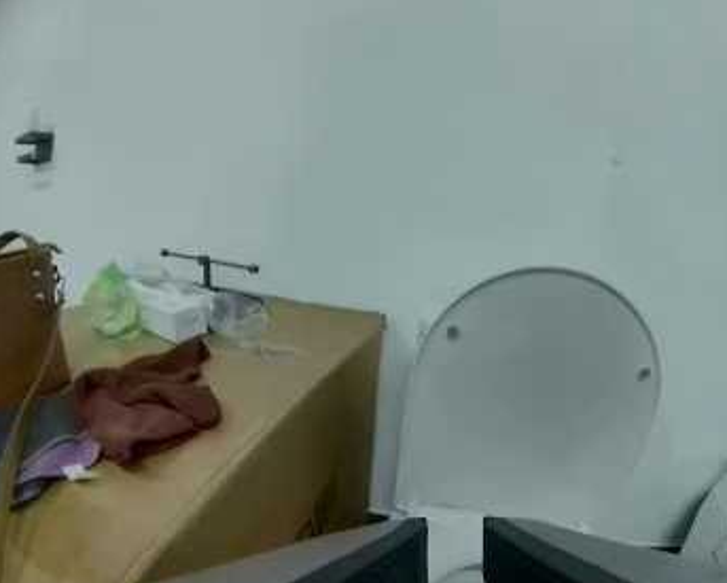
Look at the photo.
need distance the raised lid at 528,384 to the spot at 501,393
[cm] 4.0 centimetres.
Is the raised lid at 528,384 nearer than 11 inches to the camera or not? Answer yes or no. No.
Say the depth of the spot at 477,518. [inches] 15.3 inches.
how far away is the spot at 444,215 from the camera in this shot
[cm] 59.9 centimetres.
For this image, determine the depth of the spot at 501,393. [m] 0.382 metres.
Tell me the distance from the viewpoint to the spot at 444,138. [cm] 58.1 centimetres.
